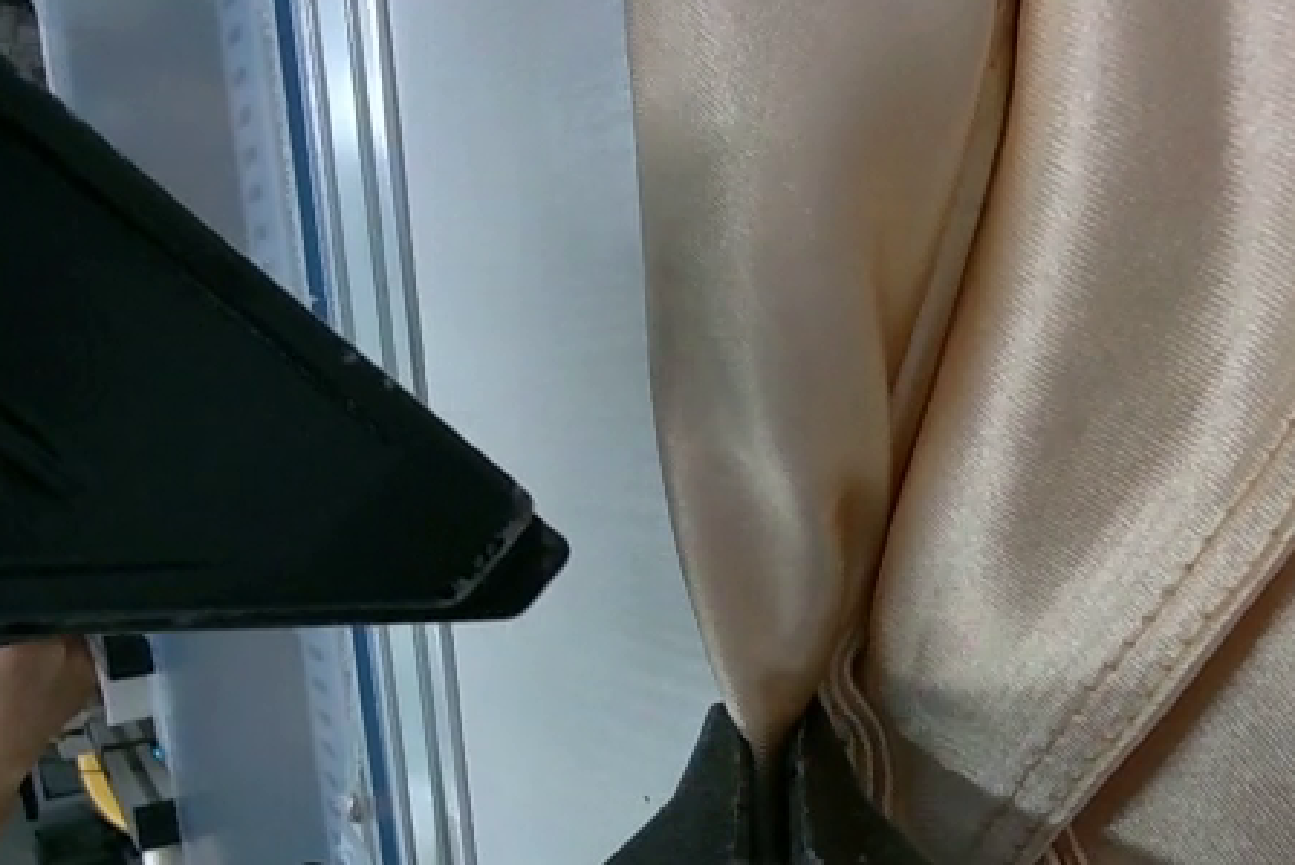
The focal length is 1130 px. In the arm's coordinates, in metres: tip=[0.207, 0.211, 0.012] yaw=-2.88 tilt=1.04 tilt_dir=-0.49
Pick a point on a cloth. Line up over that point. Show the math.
Cloth: pixel (1183, 305)
Going straight down, the gripper lands at: (829, 731)
Gap right in the image: about 0.050 m
Gap up in the image: about 0.056 m
Image right, in the arm's axes = (cos(yaw), sin(yaw)) = (cos(-2.88), sin(-2.88)) = (-0.966, -0.259)
Image up, in the arm's axes = (-sin(yaw), cos(yaw)) = (0.259, -0.966)
Move = gap right * image right + gap up * image up = 0.050 * (-0.966, -0.259) + 0.056 * (0.259, -0.966) = (-0.034, -0.067) m
New position = tip + move = (0.207, 0.211) + (-0.034, -0.067) = (0.173, 0.144) m
Distance to move = sqrt((-0.034)^2 + (-0.067)^2) = 0.075 m
Lined up before the move (within 0.02 m)? 0.075 >= 0.02, so no
